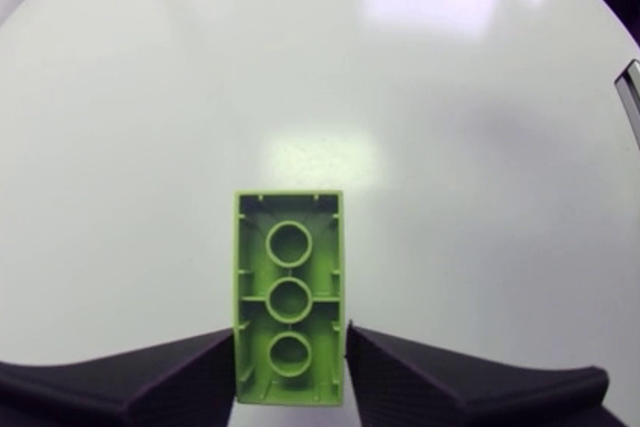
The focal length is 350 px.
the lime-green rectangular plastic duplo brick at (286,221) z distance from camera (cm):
9.3
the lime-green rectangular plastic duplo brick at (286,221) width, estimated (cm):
3.0
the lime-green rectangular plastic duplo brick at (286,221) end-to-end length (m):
0.062
